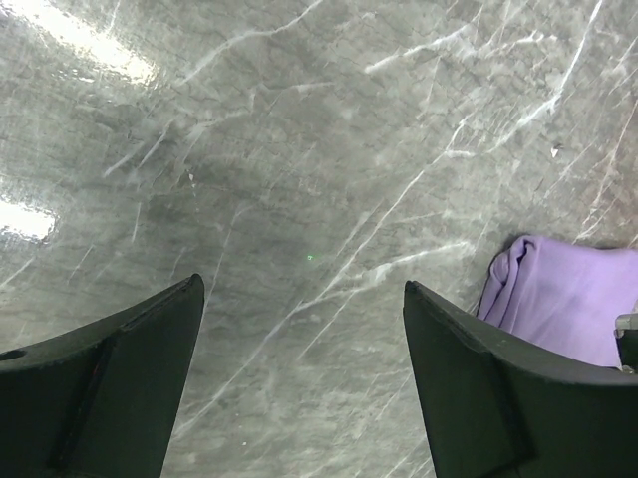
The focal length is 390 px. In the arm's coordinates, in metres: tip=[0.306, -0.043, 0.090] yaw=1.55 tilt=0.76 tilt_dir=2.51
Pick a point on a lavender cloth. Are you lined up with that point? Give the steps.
Lavender cloth: pixel (556, 294)
Spot straight below the gripper: (239, 236)
Error right in the image ≈ 0.290 m
Error up in the image ≈ -0.087 m
Image right, in the arm's axes = (cos(yaw), sin(yaw)) = (cos(1.55), sin(1.55)) = (0.021, 1.000)
Image up, in the arm's axes = (-sin(yaw), cos(yaw)) = (-1.000, 0.021)
Move = error right × image right + error up × image up = 0.290 × (0.021, 1.000) + (-0.087) × (-1.000, 0.021) = (0.093, 0.288) m
New position = tip + move = (0.306, -0.043) + (0.093, 0.288) = (0.399, 0.245) m
Length of the move = √(0.093² + 0.288²) = 0.303 m
Lined up (within 0.02 m)? 0.303 ≥ 0.02, so no
